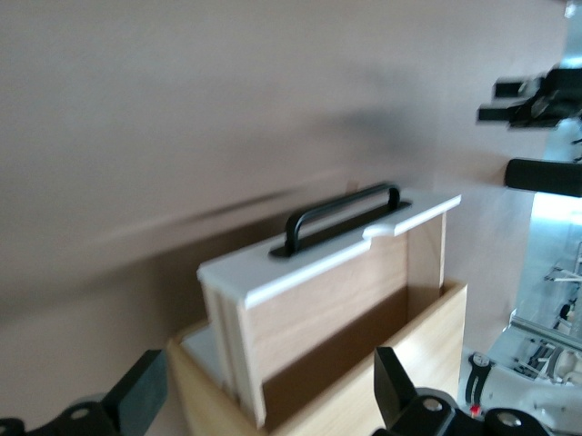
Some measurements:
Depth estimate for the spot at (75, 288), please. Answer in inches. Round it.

14 inches

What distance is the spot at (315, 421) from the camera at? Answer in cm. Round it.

33 centimetres

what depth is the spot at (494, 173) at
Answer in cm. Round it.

102 centimetres

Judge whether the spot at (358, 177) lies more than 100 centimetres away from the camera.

no

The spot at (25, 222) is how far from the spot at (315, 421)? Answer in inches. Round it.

13 inches

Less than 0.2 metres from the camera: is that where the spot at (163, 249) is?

no

